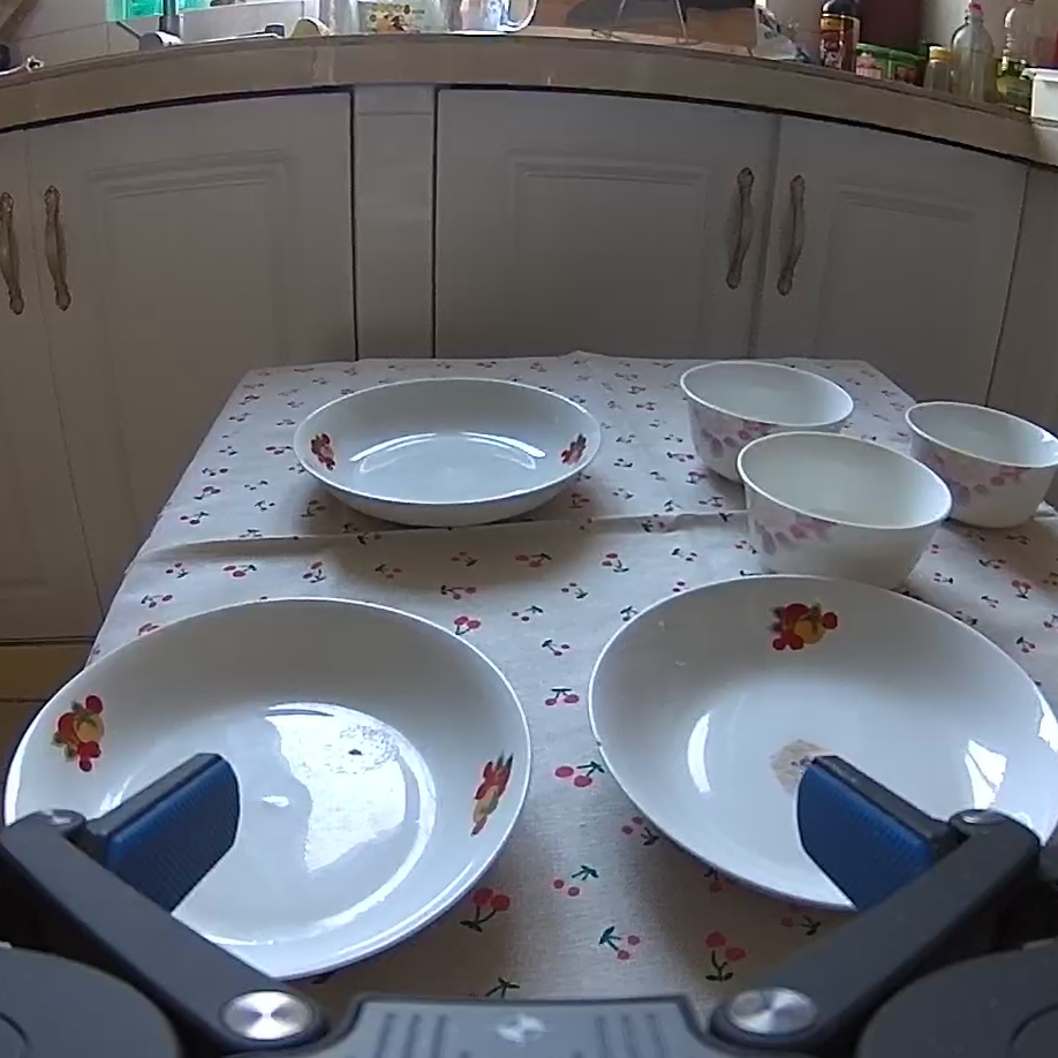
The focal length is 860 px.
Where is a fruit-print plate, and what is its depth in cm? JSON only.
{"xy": [724, 688], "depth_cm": 33.7}
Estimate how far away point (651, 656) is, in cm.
32.9
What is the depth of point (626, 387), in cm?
65.4
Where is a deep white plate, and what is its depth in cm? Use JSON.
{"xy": [448, 454], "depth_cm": 53.5}
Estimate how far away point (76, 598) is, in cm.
102.7
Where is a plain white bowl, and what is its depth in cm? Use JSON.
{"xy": [839, 480], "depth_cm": 44.2}
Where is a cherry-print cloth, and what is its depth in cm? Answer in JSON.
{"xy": [589, 906], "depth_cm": 25.2}
